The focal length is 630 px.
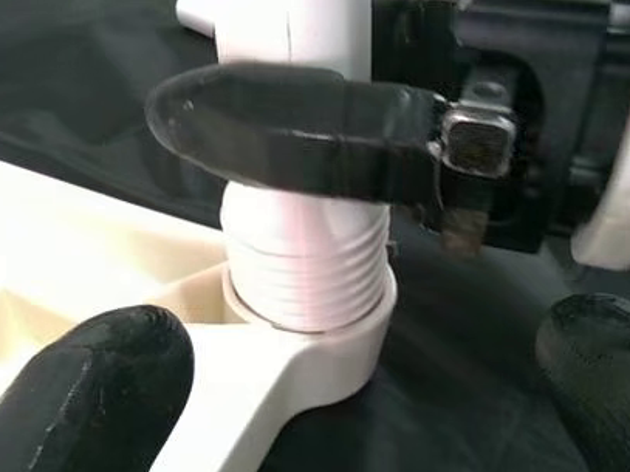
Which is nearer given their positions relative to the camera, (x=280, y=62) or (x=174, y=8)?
(x=280, y=62)

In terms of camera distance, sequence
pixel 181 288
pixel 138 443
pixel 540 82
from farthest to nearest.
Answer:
1. pixel 181 288
2. pixel 540 82
3. pixel 138 443

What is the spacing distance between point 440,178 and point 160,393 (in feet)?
0.221

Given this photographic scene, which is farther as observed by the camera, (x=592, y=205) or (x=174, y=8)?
(x=174, y=8)

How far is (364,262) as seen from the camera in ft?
0.593

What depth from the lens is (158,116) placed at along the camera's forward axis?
14.8 centimetres

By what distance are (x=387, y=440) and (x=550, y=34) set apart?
12.6 cm

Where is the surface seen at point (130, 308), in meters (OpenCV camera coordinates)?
(-0.027, 0.011, 0.092)

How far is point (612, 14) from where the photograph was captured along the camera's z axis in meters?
0.117

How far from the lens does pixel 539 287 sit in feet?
0.812

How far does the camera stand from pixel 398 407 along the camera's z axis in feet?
0.654

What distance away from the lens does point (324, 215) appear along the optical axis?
0.161m

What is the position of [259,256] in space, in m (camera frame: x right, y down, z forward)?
(-0.016, 0.006, 0.177)

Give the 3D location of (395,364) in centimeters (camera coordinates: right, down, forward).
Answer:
(2.8, 4.4, 21.3)

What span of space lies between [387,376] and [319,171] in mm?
103

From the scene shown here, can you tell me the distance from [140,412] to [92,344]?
11 millimetres

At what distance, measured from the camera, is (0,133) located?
0.988 ft

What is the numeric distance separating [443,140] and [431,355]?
0.383 ft

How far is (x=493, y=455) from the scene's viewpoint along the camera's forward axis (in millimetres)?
187

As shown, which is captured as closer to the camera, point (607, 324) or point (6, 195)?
point (607, 324)

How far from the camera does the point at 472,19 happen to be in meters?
0.120

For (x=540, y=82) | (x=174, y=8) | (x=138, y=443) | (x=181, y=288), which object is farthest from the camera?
(x=174, y=8)

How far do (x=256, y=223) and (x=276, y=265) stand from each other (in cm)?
1.5
